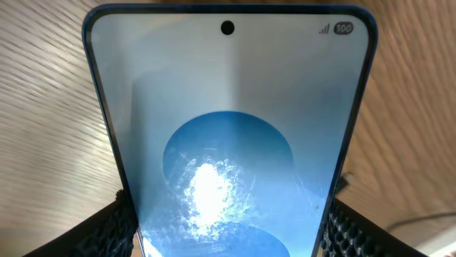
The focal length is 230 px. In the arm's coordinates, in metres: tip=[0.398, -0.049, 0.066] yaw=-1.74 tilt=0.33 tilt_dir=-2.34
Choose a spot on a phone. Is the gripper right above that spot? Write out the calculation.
Phone: at (230, 81)
Where the gripper would land: (227, 210)
Gap right in the picture: about 0.001 m
Gap up in the picture: about 0.056 m
Picture right, in the arm's axes = (cos(yaw), sin(yaw)) = (cos(-1.74), sin(-1.74)) = (-0.168, -0.986)
Picture up, in the arm's axes = (-sin(yaw), cos(yaw)) = (0.986, -0.168)
Move = gap right * picture right + gap up * picture up = 0.001 * (-0.168, -0.986) + 0.056 * (0.986, -0.168) = (0.055, -0.010) m
New position = tip + move = (0.398, -0.049) + (0.055, -0.010) = (0.453, -0.059) m
Distance to move = sqrt(0.055^2 + (-0.010)^2) = 0.056 m
Lined up (within 0.02 m)? 0.056 >= 0.02, so no
